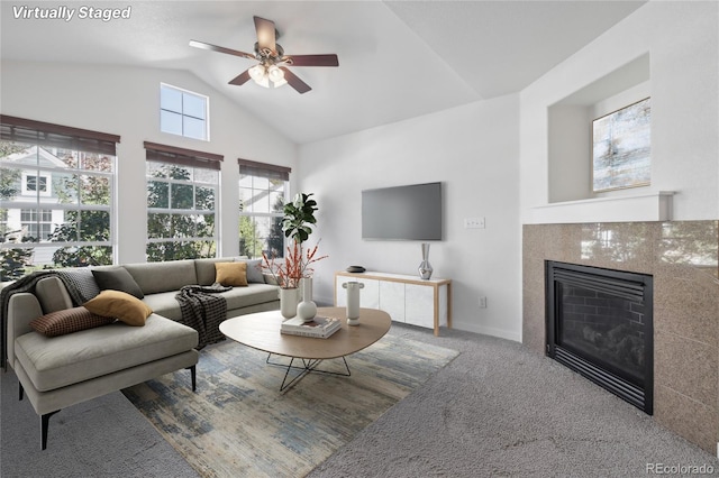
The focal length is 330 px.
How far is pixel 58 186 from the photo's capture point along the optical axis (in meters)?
3.57

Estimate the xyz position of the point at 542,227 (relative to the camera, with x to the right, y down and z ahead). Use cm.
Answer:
(172, -11, 311)

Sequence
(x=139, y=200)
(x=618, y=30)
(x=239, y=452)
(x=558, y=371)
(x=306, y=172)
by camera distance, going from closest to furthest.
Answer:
(x=239, y=452), (x=618, y=30), (x=558, y=371), (x=139, y=200), (x=306, y=172)

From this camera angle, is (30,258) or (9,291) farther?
(30,258)

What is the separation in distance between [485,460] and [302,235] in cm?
389

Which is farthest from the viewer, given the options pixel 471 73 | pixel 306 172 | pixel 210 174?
pixel 306 172

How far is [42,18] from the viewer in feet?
9.07

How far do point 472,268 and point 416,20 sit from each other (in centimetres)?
257

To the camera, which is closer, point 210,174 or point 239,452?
point 239,452

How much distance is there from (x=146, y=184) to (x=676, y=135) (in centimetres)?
499

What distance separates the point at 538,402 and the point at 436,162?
284 cm

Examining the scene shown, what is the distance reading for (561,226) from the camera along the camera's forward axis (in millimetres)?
2863

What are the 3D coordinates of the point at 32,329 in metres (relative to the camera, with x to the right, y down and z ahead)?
(-2.24, 0.62, 2.27)

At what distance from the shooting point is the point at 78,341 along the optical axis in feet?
6.69

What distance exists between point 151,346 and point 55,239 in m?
2.45

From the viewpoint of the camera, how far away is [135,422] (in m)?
1.98

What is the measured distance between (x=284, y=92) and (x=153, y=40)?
151 centimetres

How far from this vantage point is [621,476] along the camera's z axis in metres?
1.57

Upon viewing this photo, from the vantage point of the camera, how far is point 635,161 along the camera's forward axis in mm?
2520

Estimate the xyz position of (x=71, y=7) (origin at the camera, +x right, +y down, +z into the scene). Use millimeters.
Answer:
(-2404, -1935, 2760)

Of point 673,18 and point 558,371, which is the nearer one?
point 673,18

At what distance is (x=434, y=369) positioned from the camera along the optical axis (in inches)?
108

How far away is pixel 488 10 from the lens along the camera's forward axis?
2.37 meters
